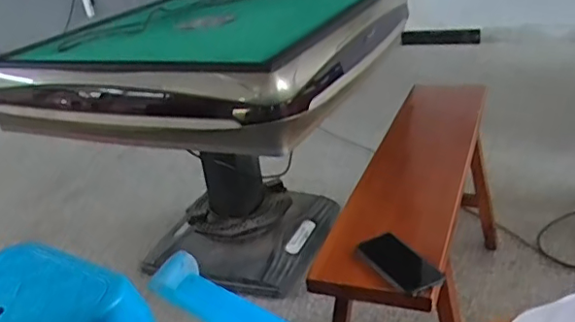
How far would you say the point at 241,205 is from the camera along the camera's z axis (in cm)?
193.1

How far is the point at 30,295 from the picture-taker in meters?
0.74

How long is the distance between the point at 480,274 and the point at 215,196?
0.87 metres

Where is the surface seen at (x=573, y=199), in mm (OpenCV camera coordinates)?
(1052, 141, 2130)

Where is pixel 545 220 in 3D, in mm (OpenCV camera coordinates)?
(961, 223, 2155)

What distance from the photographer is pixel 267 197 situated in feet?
6.46

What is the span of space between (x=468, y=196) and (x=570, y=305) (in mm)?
1503

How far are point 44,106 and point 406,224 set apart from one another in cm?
104.5

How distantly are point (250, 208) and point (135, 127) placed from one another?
2.327 feet

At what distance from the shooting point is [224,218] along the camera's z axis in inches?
73.85

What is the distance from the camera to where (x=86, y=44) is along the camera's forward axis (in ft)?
5.55

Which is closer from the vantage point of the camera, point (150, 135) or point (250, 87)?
point (250, 87)

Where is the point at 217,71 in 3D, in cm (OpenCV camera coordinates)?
(-14.9, -19.0, 119.6)

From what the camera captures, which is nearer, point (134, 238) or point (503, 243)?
point (503, 243)

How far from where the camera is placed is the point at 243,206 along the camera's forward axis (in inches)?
76.08

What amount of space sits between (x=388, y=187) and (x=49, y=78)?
0.94 meters

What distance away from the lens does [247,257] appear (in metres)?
1.80

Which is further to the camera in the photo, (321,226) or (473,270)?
(321,226)

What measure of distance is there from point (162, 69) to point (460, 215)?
3.312ft

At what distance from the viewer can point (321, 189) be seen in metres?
2.56

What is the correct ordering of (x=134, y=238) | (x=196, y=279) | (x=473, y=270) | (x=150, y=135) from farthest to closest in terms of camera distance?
(x=134, y=238)
(x=473, y=270)
(x=150, y=135)
(x=196, y=279)

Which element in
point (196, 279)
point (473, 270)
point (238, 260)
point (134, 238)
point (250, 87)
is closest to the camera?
point (196, 279)

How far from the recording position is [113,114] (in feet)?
4.45
